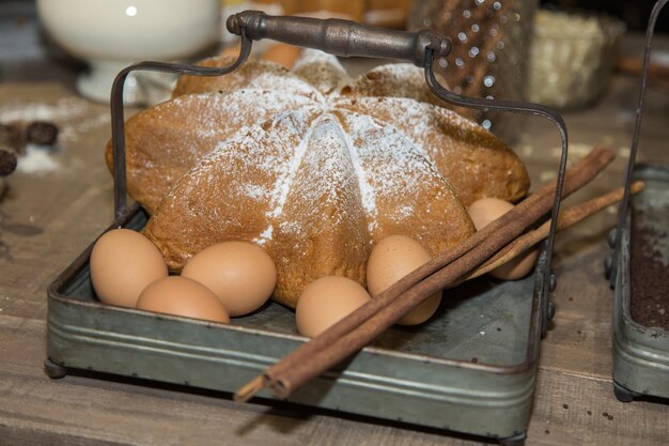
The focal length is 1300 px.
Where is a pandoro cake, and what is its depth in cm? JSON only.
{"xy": [311, 166], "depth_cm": 86.6}
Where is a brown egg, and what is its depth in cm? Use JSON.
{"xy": [235, 275], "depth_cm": 81.5}
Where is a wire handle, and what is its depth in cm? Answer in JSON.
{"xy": [339, 46], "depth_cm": 80.6}
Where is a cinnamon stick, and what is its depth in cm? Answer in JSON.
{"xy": [415, 287], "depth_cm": 78.9}
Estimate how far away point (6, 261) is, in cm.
96.2
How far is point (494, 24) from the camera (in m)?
1.154
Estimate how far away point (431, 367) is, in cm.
74.1
